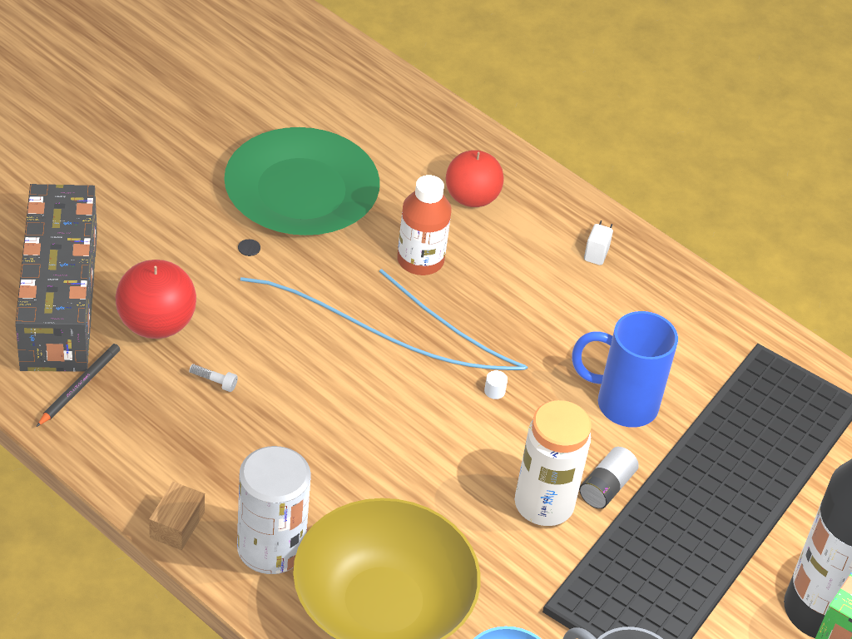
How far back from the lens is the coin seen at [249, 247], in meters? 2.18 metres
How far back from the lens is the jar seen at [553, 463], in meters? 1.88 metres
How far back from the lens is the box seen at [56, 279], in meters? 2.02 metres
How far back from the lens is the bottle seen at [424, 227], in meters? 2.12 metres
